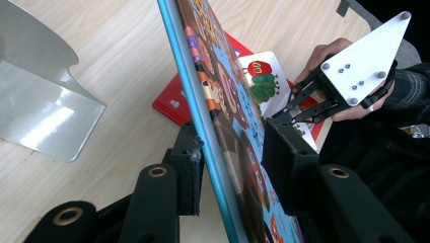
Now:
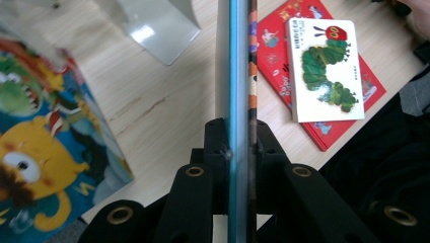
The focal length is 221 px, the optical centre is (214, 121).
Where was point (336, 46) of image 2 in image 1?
[263, 81]
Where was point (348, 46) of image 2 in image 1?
[275, 77]
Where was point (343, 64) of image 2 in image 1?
[276, 98]
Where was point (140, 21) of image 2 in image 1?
[21, 118]
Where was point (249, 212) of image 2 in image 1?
on the gripper
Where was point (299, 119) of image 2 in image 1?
hidden
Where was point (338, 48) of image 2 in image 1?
[266, 82]
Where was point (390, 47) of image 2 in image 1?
hidden
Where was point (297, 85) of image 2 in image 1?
hidden
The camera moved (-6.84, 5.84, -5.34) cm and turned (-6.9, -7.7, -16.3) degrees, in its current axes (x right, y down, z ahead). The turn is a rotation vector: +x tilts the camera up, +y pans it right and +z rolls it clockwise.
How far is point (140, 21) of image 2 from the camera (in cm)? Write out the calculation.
In image 1: (21, 118)
Lens distortion: small
With the camera's turn undone = (21, 118) rotated by (6.9, 7.7, 16.3) degrees = (76, 47)
Shift in x = 76 - 140 = -64 px
Pixels from centre = 76 - 214 = -138 px
Depth = (focal length × move right - pixels from centre × move ahead) / shift = (221 × (-6.84) - (-138) × (-5.34)) / (-64) = (-1511.64 - 736.92) / (-64) = -2248.56 / (-64) = 35.1 cm
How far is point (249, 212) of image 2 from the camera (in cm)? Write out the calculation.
In image 1: it moves with the camera, so can't triangulate
Depth by eye ≈ 7.9 cm
